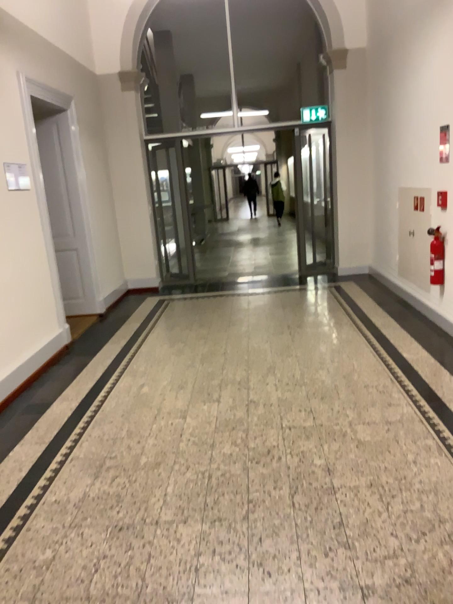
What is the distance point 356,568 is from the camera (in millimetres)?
1869

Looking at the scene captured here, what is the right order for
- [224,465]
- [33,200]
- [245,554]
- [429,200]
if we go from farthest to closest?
[429,200] → [33,200] → [224,465] → [245,554]

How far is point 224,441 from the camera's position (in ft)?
9.54

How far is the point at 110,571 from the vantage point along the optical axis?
6.45 ft

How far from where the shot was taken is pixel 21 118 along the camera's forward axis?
4.25 metres

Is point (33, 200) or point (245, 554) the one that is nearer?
point (245, 554)

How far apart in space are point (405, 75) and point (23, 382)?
14.6 feet

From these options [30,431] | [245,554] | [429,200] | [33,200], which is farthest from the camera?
[429,200]

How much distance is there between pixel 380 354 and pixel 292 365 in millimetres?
732

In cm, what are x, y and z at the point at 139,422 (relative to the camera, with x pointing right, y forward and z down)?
(-55, 322, 81)

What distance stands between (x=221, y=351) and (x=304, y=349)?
0.73 m

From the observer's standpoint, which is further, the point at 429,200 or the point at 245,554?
the point at 429,200

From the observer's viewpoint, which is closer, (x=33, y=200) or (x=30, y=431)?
(x=30, y=431)

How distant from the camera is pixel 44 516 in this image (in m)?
2.35

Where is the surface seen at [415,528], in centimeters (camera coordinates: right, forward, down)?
(77, 205, 94)

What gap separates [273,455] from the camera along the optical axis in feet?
8.87

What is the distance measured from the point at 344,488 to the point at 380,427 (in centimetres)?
64

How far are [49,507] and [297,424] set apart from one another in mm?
1416

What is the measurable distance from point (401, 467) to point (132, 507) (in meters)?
1.31

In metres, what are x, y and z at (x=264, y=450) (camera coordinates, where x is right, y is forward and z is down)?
(0.21, 2.76, 0.85)

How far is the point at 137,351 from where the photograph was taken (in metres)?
4.62

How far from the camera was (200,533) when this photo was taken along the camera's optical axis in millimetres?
2145

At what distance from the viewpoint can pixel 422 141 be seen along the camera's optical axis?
4.72 meters
